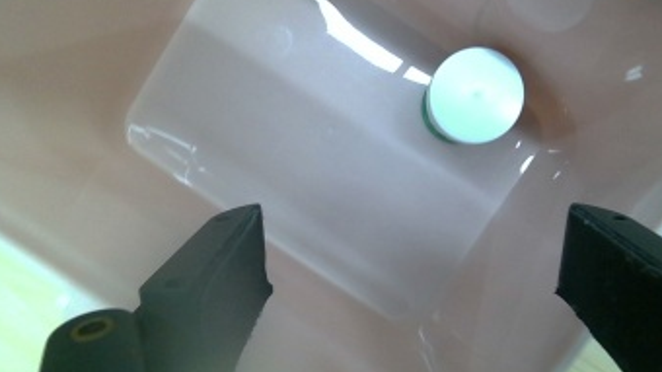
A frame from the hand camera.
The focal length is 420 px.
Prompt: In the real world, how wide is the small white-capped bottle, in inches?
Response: approx. 1.6 in

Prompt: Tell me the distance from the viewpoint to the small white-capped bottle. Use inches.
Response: approx. 7.0 in

